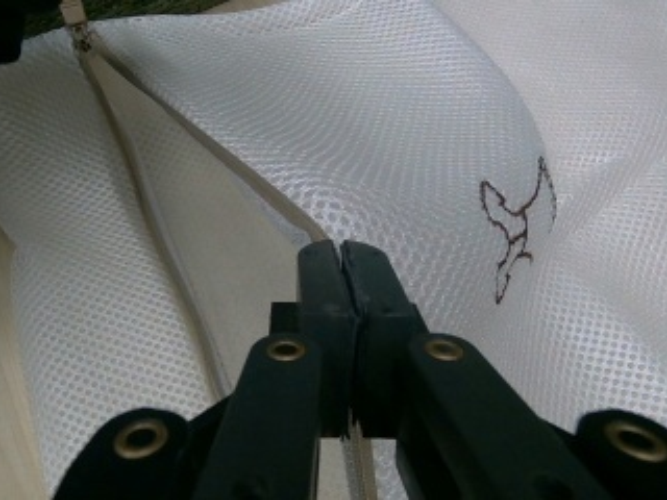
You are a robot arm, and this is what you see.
1. Checking: how far is the spot at x=292, y=105 from my camera right now?
(a) 50.4 centimetres (b) 23.0 centimetres
b
2. Can you estimate how far the spot at x=105, y=351 is from the spot at x=259, y=298?
(a) 23.9 centimetres (b) 6.9 centimetres (c) 3.7 centimetres (d) 12.8 centimetres
b
3. how far between the spot at x=63, y=298 and the spot at x=292, y=105
(a) 14.4 centimetres (b) 7.1 centimetres (c) 3.5 centimetres
a
4. how far is it the spot at x=157, y=353 to the spot at x=246, y=476
(a) 32.6 centimetres (b) 14.9 centimetres (c) 6.8 centimetres (d) 71.7 centimetres
b
